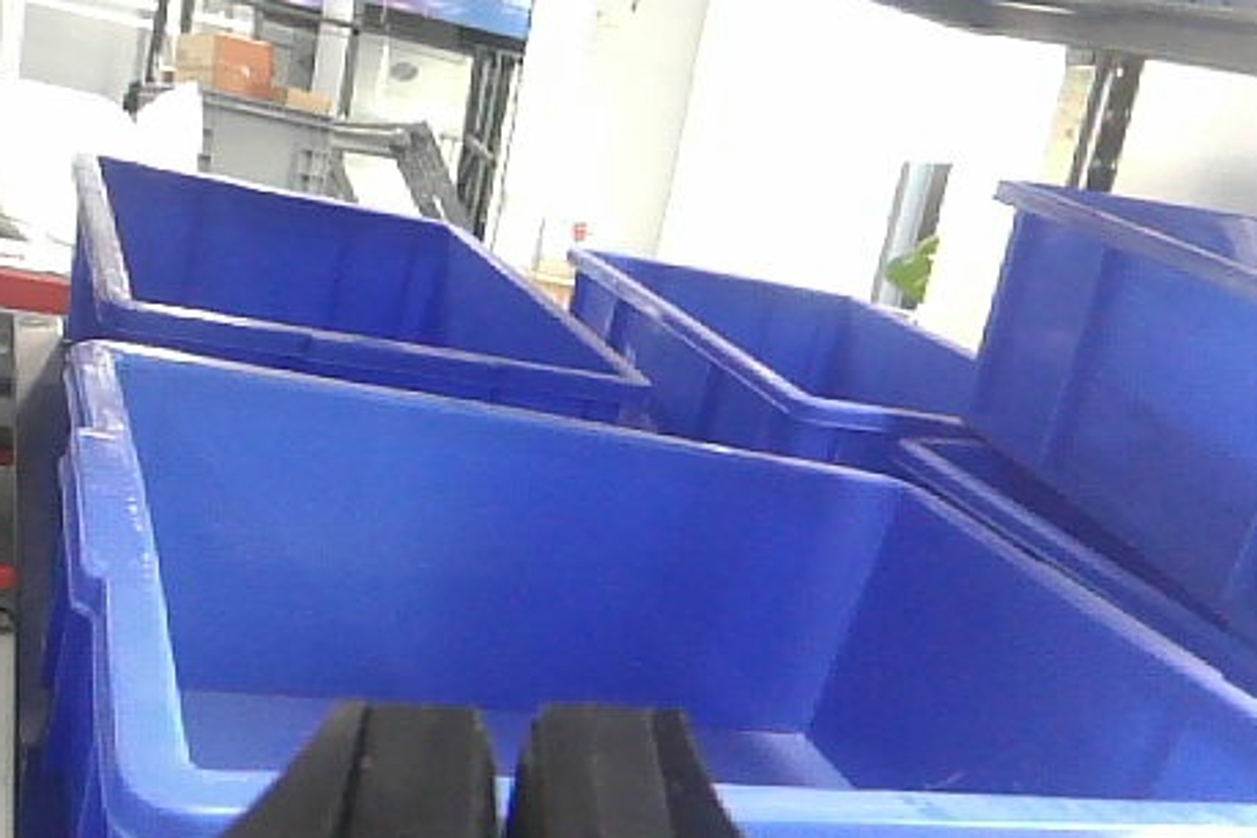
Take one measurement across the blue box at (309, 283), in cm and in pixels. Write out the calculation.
Physical size ≈ 36.1 cm
Opposite edges: (78, 247), (573, 324)
Size in pixels = √((573 - 78)² + (324 - 247)²) = 501 px
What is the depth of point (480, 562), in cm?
71.6
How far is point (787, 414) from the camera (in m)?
0.96
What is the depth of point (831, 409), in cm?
94.6
